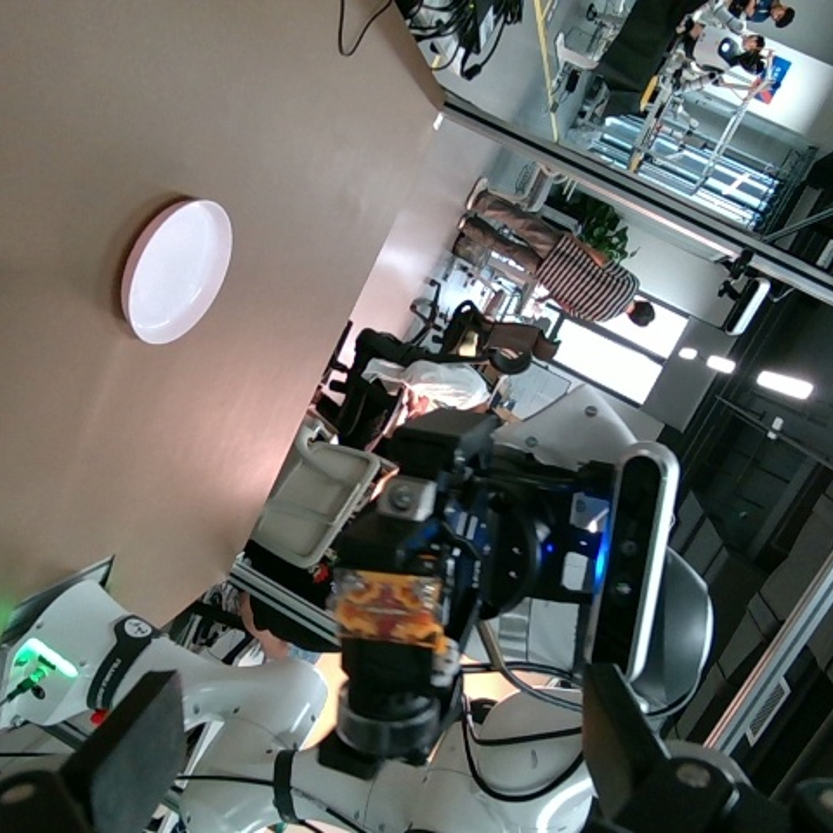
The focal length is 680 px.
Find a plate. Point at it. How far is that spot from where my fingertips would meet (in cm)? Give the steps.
Where the fingertips would meet: at (388, 678), depth ~ 16.4 cm
Plate: at (176, 268), depth ~ 81.8 cm
Ahead = object depth - fingertip depth = 81.8 - 16.4 = 65.4 cm
Right of the fingertips ~ -30.0 cm
Down from the fingertips ~ -25.3 cm
Straight-line distance = sqrt(ahead**2 + right**2 + down**2) = sqrt(65.4**2 + (-30.0)**2 + (-25.3)**2) = 76.3 cm
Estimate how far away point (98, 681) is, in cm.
87.5
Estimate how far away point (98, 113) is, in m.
0.60
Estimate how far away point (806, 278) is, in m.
1.24
